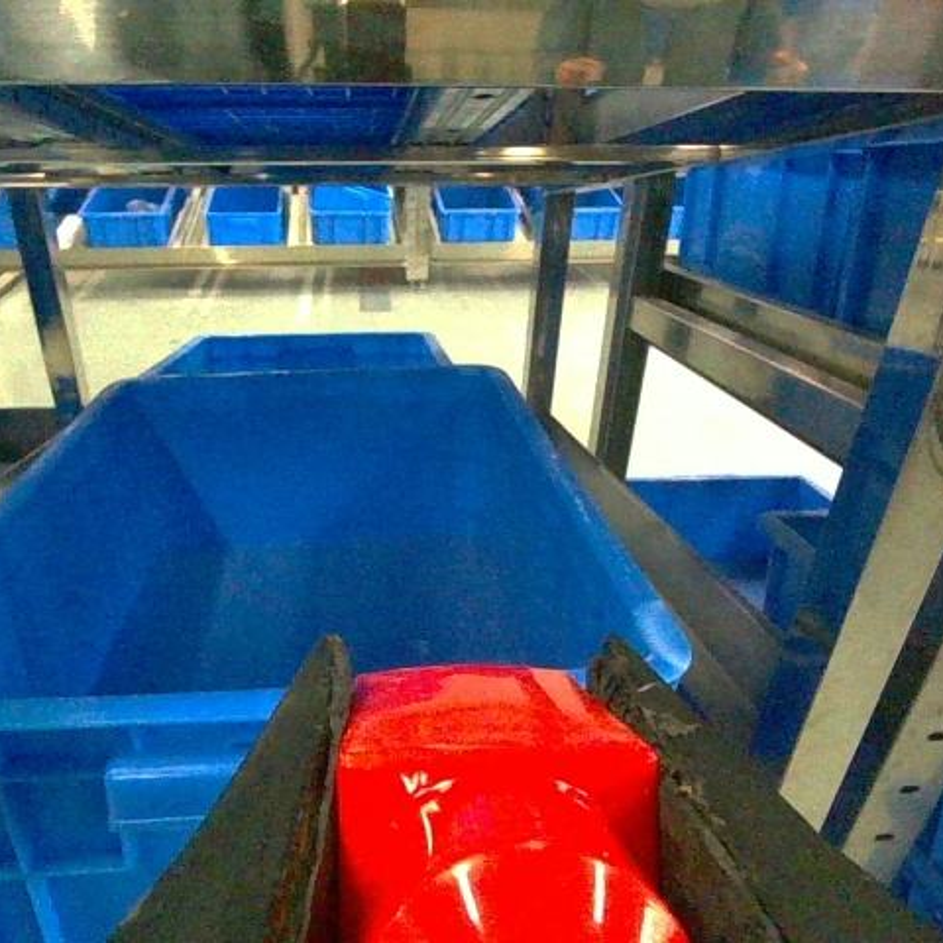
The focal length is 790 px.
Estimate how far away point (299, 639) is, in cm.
59.8
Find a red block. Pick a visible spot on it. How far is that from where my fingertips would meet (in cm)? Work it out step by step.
Where the fingertips would meet: pixel (468, 670), depth ≈ 10.1 cm
Red block: pixel (498, 784), depth ≈ 7.1 cm
Forward = object depth − fingertip depth = 7.1 − 10.1 = -3.0 cm
Right of the fingertips ≈ 0.0 cm
Down from the fingertips ≈ 0.4 cm
Distance = √(forward² + right² + down²) = √((-3.0)² + 0.0² + 0.4²) = 3.0 cm
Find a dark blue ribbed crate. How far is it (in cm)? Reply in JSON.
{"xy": [252, 533], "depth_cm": 71.7}
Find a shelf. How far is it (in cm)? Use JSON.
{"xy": [940, 651], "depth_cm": 44.5}
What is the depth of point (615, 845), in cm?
6.5
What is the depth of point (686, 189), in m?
1.06
